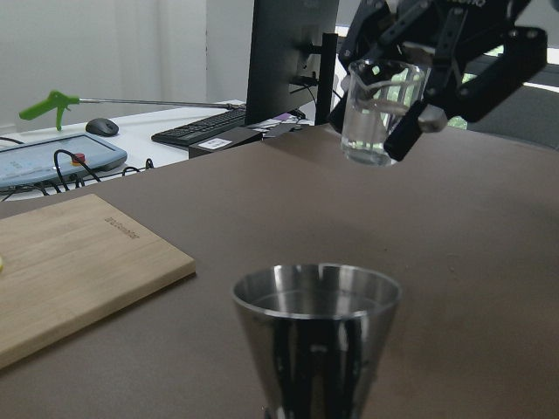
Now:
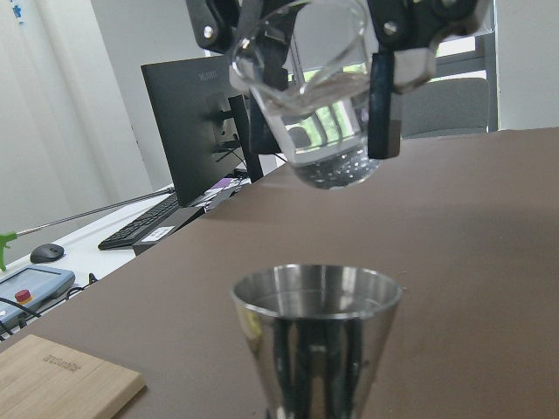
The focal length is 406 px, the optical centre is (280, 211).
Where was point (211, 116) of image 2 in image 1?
[301, 46]
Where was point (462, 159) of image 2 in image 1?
[533, 171]
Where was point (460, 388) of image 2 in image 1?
[486, 371]
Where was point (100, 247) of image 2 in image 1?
[154, 138]
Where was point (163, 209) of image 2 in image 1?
[220, 122]
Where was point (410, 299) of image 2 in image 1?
[454, 282]
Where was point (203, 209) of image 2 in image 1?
[261, 134]
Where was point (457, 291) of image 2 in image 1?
[500, 289]
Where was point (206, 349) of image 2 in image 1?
[253, 260]
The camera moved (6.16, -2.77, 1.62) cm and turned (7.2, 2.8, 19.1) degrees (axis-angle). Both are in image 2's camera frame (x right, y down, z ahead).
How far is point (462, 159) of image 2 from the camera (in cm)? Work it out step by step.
Match in image 1: (533, 171)
Lens distortion: small
Without the rotation = (533, 171) rotated by (-7.2, -2.8, -19.1) degrees = (485, 148)
Shift in x = 485 - 462 = 23 px
Pixels from centre = 485 - 280 = 205 px
Depth = (focal length · move right - pixels from centre · move ahead) / shift = (406 · 6.16 - 205 · 1.62) / 23 = (2500.96 - 332.1) / 23 = 2168.86 / 23 = 94.3 cm
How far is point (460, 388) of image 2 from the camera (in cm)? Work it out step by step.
Match in image 1: (486, 371)
Lens distortion: small
Without the rotation = (486, 371) rotated by (-7.2, -2.8, -19.1) degrees = (521, 350)
Shift in x = 521 - 460 = 61 px
Pixels from centre = 521 - 280 = 241 px
Depth = (focal length · move right - pixels from centre · move ahead) / shift = (406 · 6.16 - 241 · 1.62) / 61 = (2500.96 - 390.42) / 61 = 2110.54 / 61 = 34.6 cm
